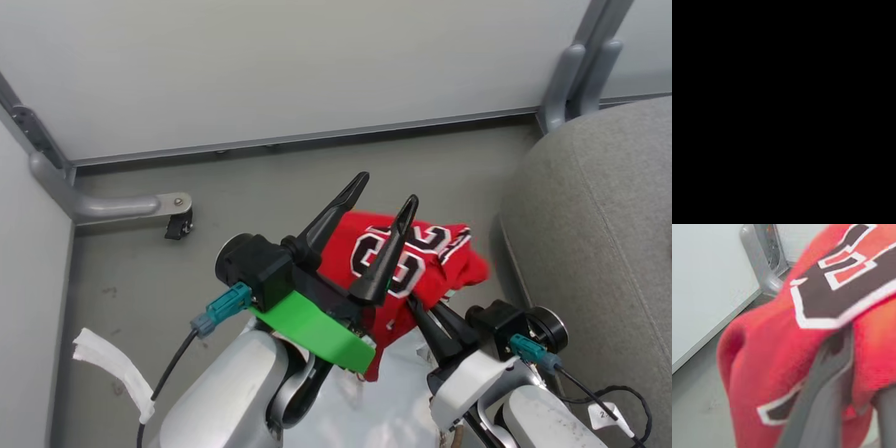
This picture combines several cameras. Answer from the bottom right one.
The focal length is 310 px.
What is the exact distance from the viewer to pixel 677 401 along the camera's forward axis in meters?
0.722

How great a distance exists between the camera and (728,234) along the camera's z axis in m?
0.672

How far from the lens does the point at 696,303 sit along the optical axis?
670 millimetres

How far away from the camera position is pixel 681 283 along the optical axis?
2.062ft

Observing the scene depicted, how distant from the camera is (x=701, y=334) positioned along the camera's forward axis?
707 mm

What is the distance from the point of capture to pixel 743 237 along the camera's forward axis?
69.5 centimetres

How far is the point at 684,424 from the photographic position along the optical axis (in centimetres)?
67.7
